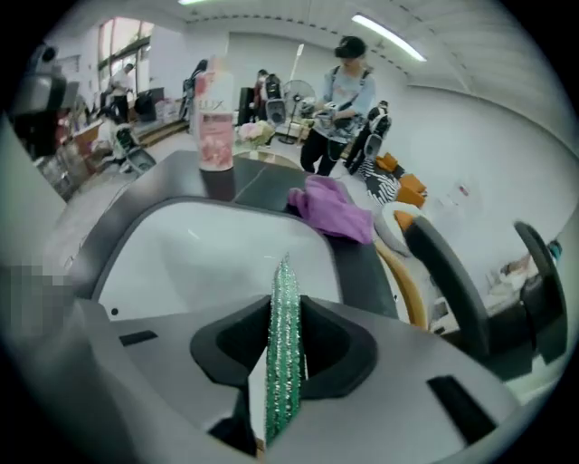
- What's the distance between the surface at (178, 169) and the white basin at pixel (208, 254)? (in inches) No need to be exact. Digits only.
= 9
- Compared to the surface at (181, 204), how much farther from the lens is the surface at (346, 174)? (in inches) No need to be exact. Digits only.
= 99
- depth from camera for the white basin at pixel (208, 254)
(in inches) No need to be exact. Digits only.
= 6
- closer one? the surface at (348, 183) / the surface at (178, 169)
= surface at (178, 169)
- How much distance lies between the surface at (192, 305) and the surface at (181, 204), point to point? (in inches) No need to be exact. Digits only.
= 6
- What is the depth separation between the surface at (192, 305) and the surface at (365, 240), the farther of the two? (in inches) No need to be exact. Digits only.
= 3
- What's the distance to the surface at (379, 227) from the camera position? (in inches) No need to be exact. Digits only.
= 62
